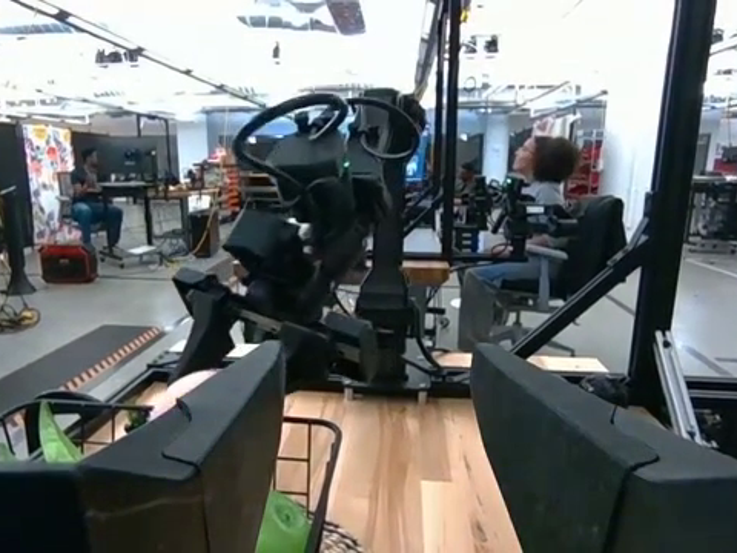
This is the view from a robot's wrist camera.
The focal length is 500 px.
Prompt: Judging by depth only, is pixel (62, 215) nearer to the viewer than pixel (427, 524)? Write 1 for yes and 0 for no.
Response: 0

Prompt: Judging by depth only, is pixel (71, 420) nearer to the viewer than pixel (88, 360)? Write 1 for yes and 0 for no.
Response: 1

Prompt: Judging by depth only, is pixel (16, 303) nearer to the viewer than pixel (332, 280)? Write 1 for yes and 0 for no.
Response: 0

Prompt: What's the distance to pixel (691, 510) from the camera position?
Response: About 5.0 centimeters

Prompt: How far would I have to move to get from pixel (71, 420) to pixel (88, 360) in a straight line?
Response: About 285.0 centimeters

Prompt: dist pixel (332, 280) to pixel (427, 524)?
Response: About 25.9 centimeters

